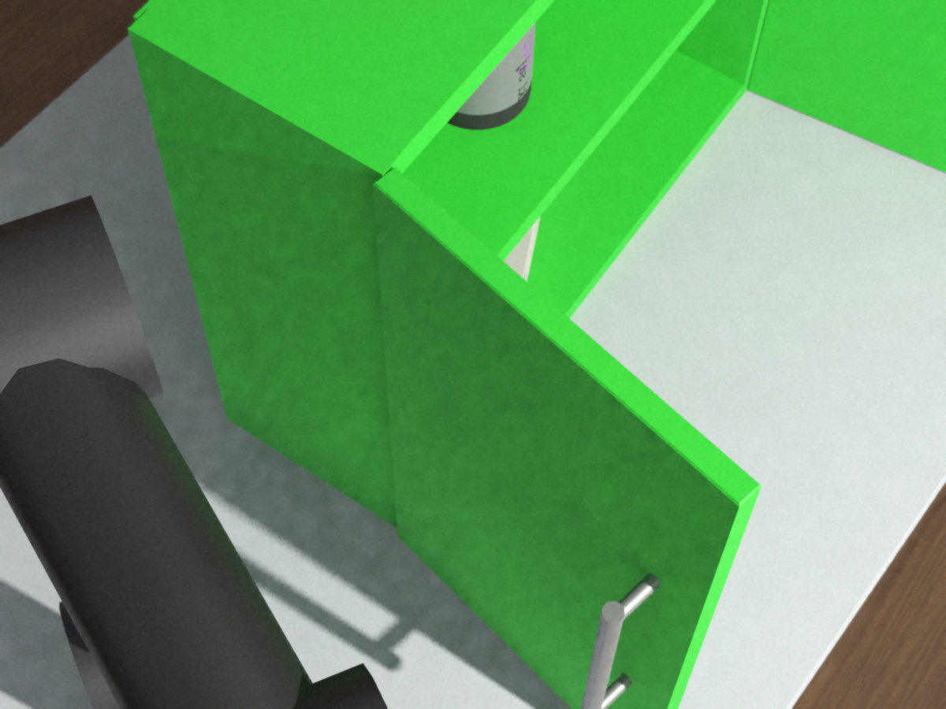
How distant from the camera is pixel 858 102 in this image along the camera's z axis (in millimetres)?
1244

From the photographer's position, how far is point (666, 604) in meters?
0.81

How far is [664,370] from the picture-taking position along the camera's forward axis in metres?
1.17

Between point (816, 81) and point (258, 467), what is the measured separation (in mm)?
511

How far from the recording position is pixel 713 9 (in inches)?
48.72

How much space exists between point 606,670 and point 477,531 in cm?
15.5

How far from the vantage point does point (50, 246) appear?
52.9 cm

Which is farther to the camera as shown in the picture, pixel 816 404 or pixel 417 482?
pixel 816 404

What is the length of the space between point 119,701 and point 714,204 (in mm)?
816

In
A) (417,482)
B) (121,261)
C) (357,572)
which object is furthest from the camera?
(121,261)

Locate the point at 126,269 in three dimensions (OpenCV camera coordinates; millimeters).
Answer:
(-254, -62, 1209)

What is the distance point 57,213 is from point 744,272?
0.75 meters

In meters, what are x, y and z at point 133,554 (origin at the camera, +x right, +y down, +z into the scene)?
(-0.104, 0.062, 0.507)

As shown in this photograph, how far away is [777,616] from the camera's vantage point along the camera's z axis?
1.08 m

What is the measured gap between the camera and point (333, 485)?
112.0cm

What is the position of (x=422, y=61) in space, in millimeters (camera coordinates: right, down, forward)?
(-24, -141, 790)

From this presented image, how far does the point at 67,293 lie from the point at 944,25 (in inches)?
31.36

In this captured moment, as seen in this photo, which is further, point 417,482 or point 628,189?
point 628,189

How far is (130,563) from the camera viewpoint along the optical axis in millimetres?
506

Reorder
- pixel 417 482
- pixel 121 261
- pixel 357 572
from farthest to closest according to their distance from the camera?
1. pixel 121 261
2. pixel 357 572
3. pixel 417 482

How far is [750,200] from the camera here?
1246 millimetres

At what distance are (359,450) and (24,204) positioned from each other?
1.224ft

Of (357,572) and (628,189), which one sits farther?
(628,189)
